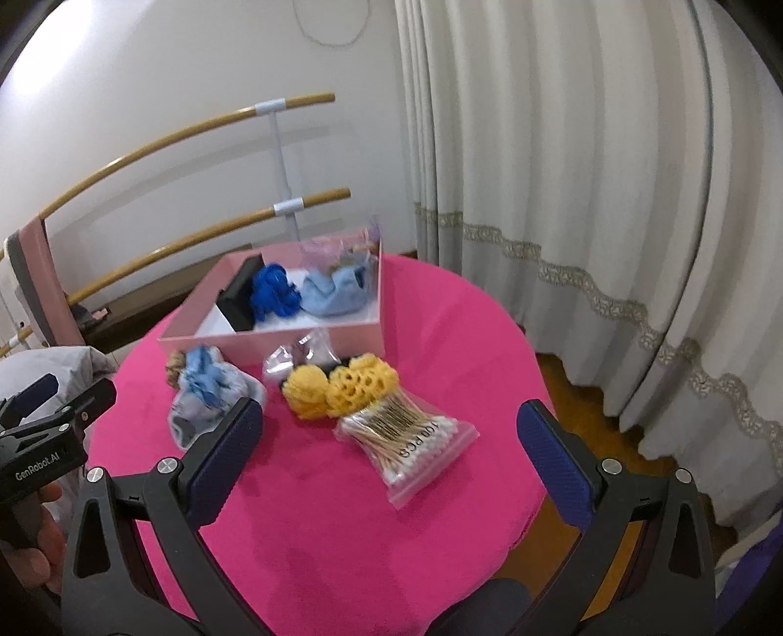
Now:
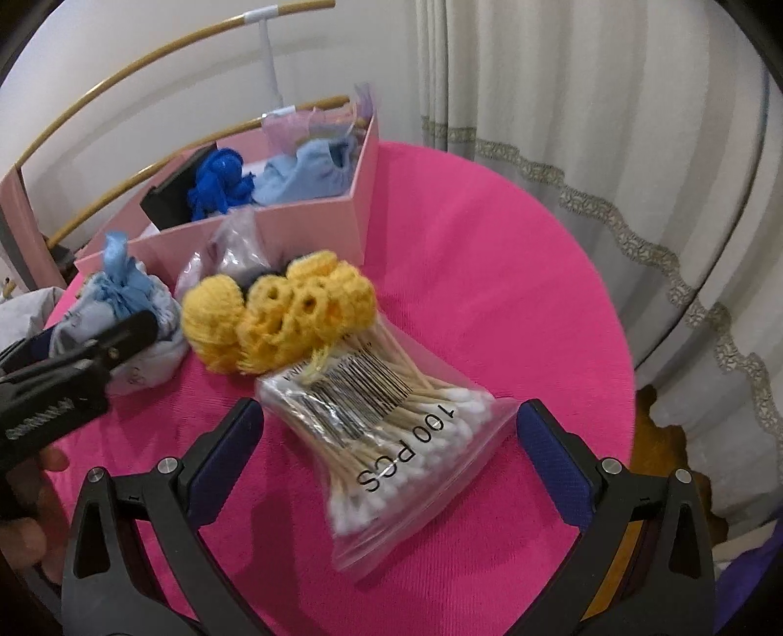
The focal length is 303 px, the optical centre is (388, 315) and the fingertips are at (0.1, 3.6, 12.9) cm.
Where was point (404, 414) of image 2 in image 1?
[415, 427]
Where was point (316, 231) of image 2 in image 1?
[360, 341]
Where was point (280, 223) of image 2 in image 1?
[340, 335]
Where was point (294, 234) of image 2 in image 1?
[347, 341]
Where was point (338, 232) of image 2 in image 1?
[373, 341]
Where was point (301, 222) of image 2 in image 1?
[352, 336]
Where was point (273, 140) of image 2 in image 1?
[310, 260]
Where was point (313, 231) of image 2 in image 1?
[359, 340]
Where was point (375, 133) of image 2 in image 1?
[383, 255]
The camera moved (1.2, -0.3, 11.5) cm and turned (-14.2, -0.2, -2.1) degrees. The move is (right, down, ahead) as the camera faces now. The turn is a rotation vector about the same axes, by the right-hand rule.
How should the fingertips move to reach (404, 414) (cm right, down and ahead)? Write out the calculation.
Match in image 1: (415, 427)
Lens distortion: too large to triangulate
Estimated depth ≈ 8.5 cm
Right of the camera = (x − centre x) × depth ÷ focal length = (404 − 388) × 8.5 ÷ 303 = 0.4 cm
Down from the camera = (y − centre y) × depth ÷ focal length = (414 − 315) × 8.5 ÷ 303 = 2.8 cm
Offset = (right, down, depth) − fingertips = (0.4, 2.8, 8.5) − (0.1, 3.6, 12.9) = (0.3, -0.8, -4.4) cm
Would the fingertips close on that exact spot? no
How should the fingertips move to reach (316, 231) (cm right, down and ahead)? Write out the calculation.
Match in image 1: (360, 341)
Lens distortion: too large to triangulate
Estimated depth ≈ 14.3 cm
Right of the camera ≈ -3.6 cm
Down from the camera ≈ -4.1 cm
Offset = (right, down, depth) − fingertips = (-3.6, -4.1, 14.3) − (0.1, 3.6, 12.9) = (-3.7, -7.7, 1.4) cm
Would the fingertips close on that exact spot? no
